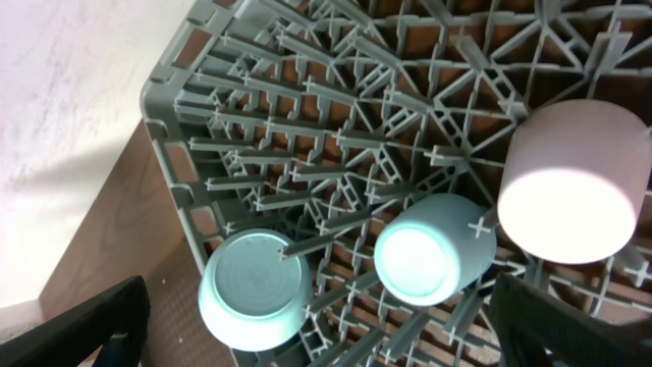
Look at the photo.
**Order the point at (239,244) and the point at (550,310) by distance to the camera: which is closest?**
the point at (550,310)

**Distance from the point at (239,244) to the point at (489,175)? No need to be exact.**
0.24 m

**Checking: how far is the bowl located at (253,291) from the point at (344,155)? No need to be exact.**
0.16 m

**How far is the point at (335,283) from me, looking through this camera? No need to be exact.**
0.37 m

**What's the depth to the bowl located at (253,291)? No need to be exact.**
0.30 m

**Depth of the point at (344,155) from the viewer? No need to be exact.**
0.34 m

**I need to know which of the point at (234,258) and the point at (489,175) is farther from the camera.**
the point at (234,258)

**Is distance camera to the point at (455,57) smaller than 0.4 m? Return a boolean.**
true

